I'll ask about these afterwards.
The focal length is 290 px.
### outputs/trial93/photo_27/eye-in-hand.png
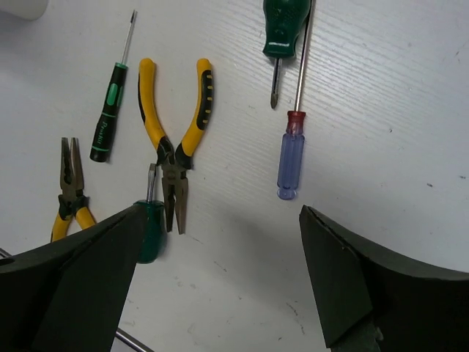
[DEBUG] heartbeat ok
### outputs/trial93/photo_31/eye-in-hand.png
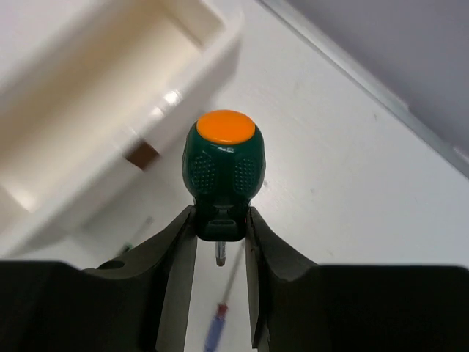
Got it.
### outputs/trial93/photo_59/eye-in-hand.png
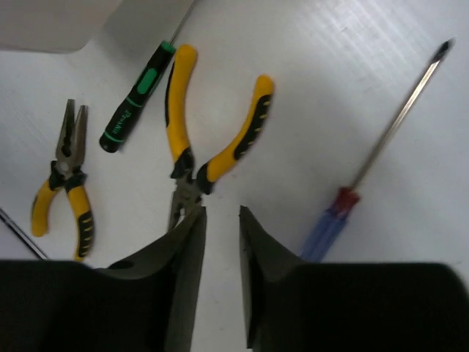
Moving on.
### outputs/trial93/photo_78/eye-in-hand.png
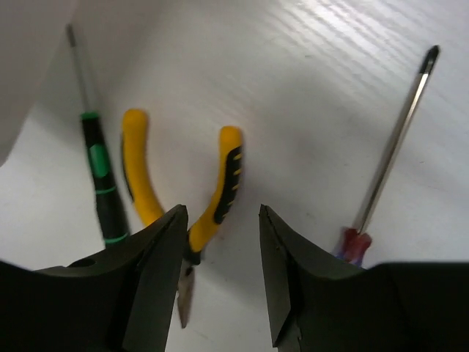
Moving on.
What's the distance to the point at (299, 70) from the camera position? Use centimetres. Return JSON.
{"value_cm": 14.3}
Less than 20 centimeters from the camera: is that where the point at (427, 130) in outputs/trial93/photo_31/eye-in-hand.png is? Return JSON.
{"value": false}
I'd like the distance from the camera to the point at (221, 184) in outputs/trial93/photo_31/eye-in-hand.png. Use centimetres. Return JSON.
{"value_cm": 11.1}
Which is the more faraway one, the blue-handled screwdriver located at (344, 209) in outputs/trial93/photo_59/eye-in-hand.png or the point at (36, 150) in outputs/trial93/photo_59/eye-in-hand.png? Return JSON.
{"value": "point at (36, 150) in outputs/trial93/photo_59/eye-in-hand.png"}
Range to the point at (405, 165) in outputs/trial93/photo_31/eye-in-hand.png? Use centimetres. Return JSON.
{"value_cm": 44.6}
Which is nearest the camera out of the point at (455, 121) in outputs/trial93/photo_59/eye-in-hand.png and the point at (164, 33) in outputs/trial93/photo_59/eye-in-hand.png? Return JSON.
{"value": "point at (455, 121) in outputs/trial93/photo_59/eye-in-hand.png"}
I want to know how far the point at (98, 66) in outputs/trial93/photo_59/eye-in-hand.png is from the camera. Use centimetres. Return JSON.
{"value_cm": 22.6}
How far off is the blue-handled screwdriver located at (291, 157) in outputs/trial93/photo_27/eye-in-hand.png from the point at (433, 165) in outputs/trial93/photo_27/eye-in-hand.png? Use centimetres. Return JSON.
{"value_cm": 10.7}
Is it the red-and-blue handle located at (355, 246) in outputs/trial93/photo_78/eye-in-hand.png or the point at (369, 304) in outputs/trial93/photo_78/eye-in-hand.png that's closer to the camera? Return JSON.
{"value": "point at (369, 304) in outputs/trial93/photo_78/eye-in-hand.png"}
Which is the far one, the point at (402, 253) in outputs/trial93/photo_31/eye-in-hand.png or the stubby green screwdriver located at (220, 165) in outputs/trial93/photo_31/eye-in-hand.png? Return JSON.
{"value": "point at (402, 253) in outputs/trial93/photo_31/eye-in-hand.png"}
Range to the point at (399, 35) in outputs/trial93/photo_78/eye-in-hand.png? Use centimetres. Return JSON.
{"value_cm": 12.8}
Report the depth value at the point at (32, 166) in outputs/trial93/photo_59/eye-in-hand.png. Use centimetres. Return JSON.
{"value_cm": 28.8}
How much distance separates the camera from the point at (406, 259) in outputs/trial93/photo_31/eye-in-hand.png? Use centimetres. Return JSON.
{"value_cm": 43.4}
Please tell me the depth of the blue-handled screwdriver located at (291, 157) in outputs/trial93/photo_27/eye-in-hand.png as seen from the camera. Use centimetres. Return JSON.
{"value_cm": 23.7}
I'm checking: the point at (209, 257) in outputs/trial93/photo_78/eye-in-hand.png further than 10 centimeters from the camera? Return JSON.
{"value": true}
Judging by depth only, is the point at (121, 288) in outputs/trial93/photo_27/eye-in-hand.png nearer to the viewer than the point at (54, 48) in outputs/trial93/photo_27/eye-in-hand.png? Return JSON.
{"value": true}
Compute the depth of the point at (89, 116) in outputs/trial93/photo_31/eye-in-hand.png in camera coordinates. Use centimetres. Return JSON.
{"value_cm": 26.8}
